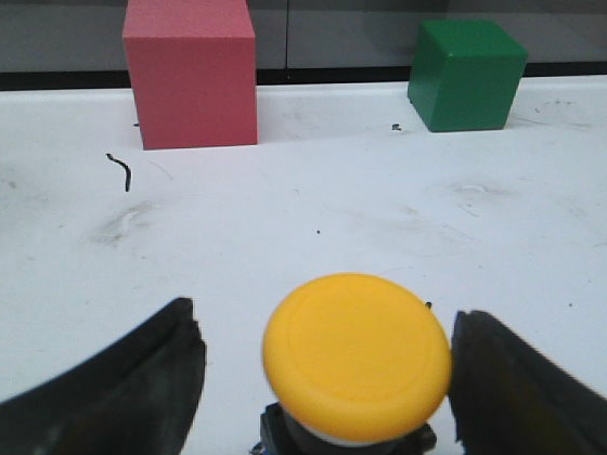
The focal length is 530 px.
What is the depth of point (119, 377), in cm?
8.3
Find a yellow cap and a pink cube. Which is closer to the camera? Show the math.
Yellow cap: pixel (357, 356), depth ≈ 10.0 cm
Pink cube: pixel (189, 42), depth ≈ 24.7 cm
Depths: 10.0 < 24.7
Answer: yellow cap
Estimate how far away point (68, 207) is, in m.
0.240
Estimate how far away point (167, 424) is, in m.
0.098
